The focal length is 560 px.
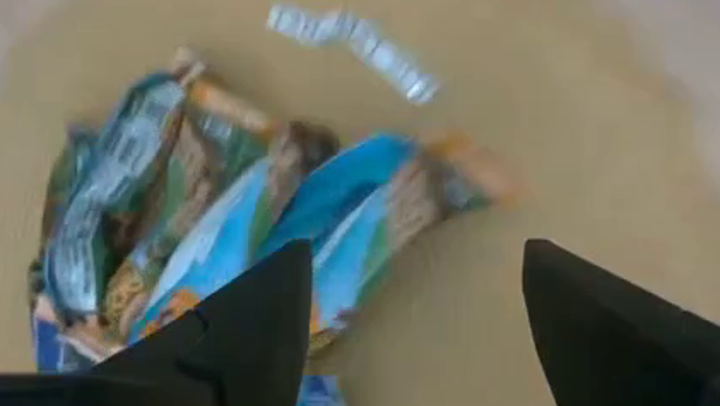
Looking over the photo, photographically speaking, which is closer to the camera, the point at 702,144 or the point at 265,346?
the point at 265,346

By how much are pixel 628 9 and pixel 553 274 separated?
6.18 inches

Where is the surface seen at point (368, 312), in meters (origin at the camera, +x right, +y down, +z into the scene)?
(0.004, 0.046, 0.238)

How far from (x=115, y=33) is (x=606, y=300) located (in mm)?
267

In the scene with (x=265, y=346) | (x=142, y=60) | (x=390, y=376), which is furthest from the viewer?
(x=142, y=60)

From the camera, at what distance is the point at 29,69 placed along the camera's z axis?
11.40 inches

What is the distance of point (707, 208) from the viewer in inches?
7.82

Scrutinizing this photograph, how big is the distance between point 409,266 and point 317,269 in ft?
0.155

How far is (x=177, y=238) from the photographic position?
236 millimetres

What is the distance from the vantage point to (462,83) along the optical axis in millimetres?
222

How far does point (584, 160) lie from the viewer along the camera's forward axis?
0.690 feet

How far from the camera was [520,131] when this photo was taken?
21.6 cm

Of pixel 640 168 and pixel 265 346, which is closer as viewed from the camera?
pixel 265 346

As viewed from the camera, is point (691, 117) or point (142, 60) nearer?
point (691, 117)

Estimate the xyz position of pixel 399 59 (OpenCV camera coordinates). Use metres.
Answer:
(0.017, -0.060, 0.230)

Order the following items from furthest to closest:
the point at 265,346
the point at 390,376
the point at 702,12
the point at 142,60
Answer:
the point at 142,60
the point at 390,376
the point at 702,12
the point at 265,346

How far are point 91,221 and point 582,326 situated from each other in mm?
218

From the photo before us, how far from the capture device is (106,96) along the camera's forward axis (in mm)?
275

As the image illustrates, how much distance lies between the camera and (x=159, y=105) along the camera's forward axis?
240mm

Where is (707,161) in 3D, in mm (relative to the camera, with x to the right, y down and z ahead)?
(126, -15, 199)

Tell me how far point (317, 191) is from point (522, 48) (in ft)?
0.321

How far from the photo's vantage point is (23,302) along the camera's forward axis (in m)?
0.296

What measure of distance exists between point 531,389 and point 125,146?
194 mm
